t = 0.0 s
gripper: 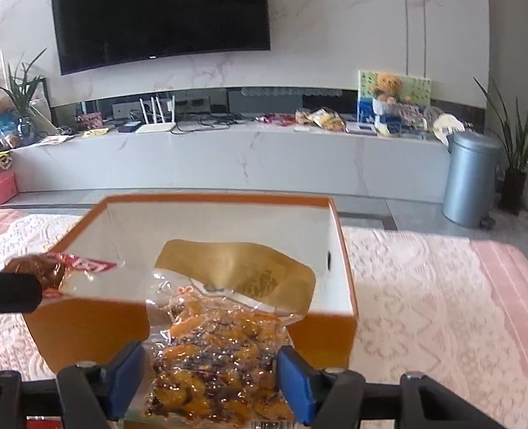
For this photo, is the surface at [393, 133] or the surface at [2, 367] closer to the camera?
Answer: surface at [2, 367]
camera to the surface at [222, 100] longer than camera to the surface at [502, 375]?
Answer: yep
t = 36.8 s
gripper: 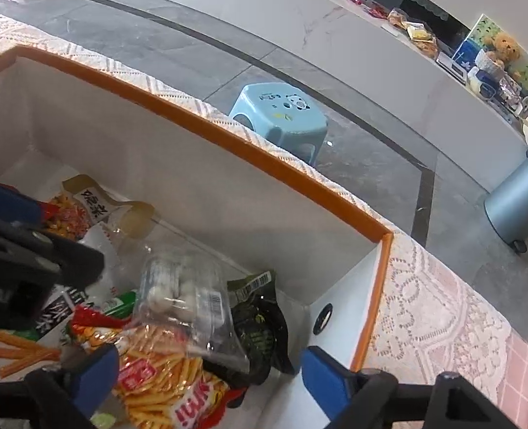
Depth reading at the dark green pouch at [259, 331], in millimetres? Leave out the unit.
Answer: 220
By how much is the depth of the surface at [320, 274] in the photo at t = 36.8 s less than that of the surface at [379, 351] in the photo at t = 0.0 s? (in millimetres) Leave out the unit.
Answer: 109
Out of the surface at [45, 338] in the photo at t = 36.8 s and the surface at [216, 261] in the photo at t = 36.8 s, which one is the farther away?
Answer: surface at [216, 261] in the photo at t = 36.8 s
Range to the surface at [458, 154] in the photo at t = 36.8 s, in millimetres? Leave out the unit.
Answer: 1378
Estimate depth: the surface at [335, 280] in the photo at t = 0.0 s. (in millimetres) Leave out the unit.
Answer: 360
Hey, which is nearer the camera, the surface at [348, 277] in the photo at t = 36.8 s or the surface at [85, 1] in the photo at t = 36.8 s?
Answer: surface at [348, 277] in the photo at t = 36.8 s
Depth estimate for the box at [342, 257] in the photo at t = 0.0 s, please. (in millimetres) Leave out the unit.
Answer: 327
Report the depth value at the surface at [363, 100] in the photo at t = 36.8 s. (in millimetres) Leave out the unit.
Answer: 1406
